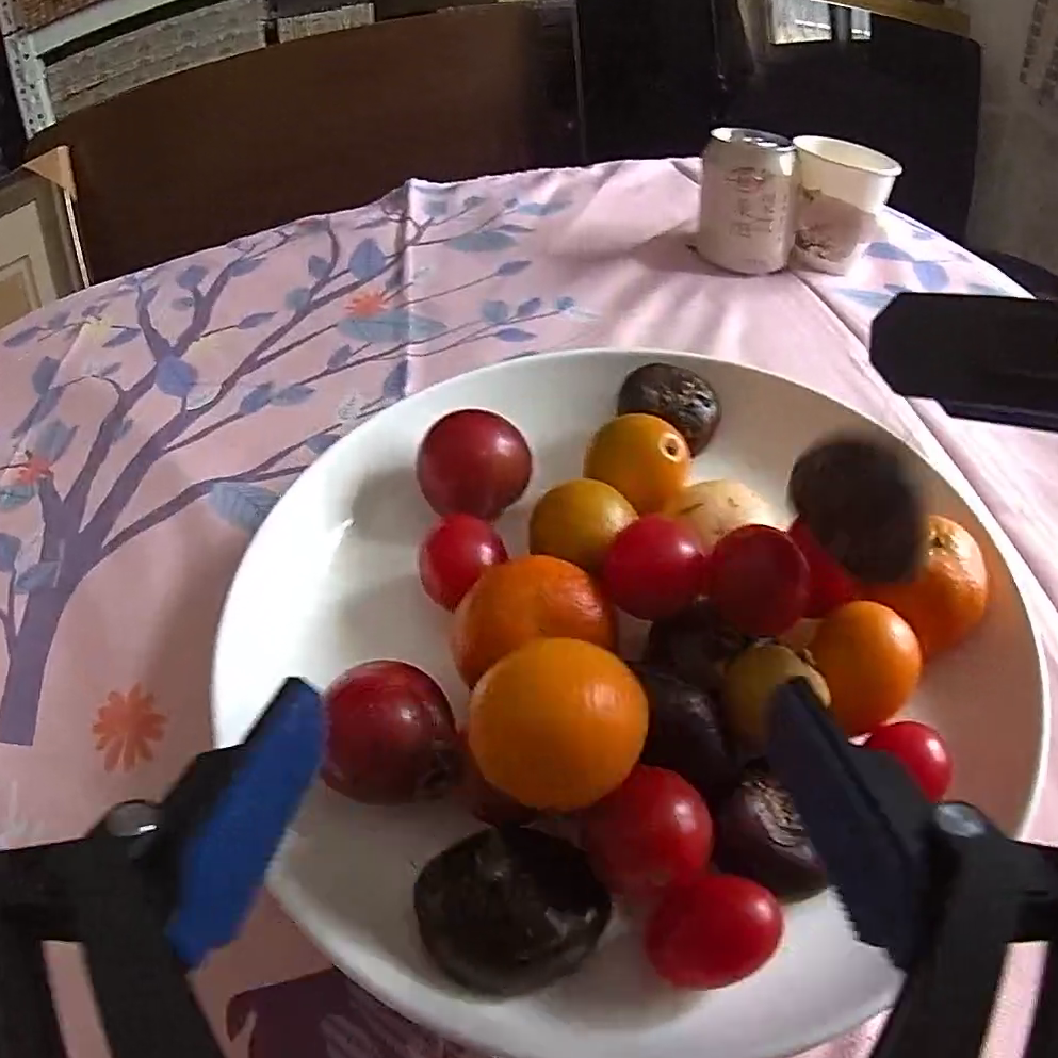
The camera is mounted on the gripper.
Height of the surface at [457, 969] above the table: 29 mm
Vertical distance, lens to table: 185 mm
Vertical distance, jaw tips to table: 66 mm
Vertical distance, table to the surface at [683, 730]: 42 mm
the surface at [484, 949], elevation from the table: 35 mm
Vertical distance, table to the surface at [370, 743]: 41 mm
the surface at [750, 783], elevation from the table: 27 mm
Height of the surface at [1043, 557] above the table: 0 mm
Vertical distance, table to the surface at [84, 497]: 0 mm
